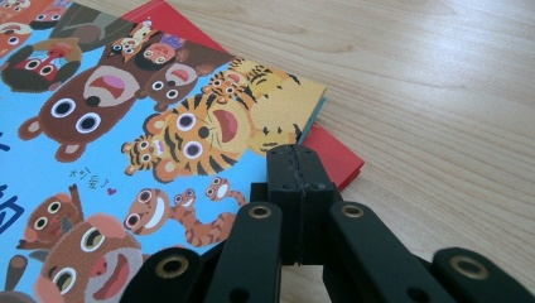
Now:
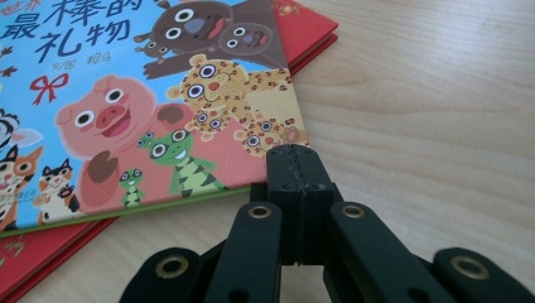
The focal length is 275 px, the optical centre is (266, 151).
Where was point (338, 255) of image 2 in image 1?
on the gripper
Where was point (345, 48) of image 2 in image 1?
[368, 190]
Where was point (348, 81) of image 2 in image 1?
hidden
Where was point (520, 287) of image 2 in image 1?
on the gripper
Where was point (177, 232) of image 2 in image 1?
out of view
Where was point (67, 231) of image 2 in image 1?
out of view
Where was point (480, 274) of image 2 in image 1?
on the gripper
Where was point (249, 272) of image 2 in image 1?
on the gripper
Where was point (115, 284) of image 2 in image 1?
out of view
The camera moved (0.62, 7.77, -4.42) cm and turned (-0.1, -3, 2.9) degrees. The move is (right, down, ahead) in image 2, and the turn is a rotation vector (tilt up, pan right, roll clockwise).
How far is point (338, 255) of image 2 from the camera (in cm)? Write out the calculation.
Same point in image 1: it moves with the camera, so can't triangulate
Depth by eye ≈ 6.7 cm
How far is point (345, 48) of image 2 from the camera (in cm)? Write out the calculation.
Same point in image 1: (368, 190)
Lens distortion: small
With the camera's turn undone = (368, 190) rotated by (0.1, 3, -2.9) degrees = (387, 185)
Shift in y = 185 − 48 = 137 px
Pixels from centre = 185 − 151 = 34 px
Depth = (focal length × move down − pixels from centre × move ahead) / shift = (275 × 7.77 − 34 × (-4.42)) / 137 = (2136.75 − (-150.28)) / 137 = 2287.03 / 137 = 16.7 cm
